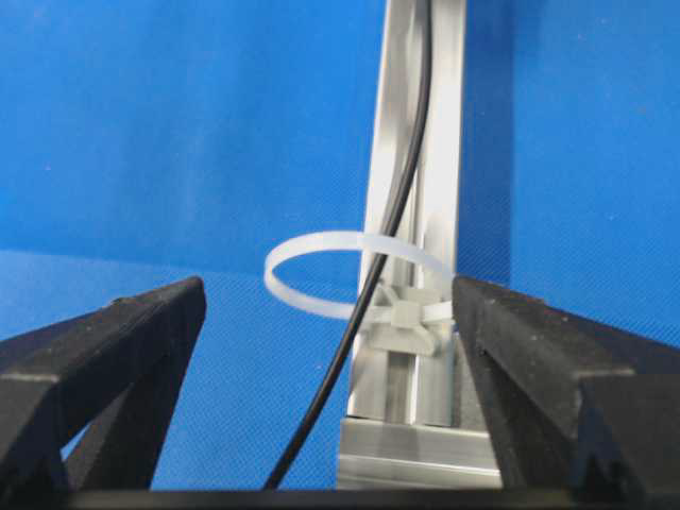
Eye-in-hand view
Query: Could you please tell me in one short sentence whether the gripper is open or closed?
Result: The gripper is open.
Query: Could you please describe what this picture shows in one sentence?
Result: Two dark gripper fingers are on either side of a looped white plastic tie around a black cable, next to silver metal bars on a blue surface.
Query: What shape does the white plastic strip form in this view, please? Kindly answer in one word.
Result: Oval
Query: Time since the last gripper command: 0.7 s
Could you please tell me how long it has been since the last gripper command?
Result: 0.7 seconds
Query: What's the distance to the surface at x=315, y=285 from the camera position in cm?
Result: Maybe 24.2cm.
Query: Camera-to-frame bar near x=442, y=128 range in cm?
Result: Maybe 23.1cm.
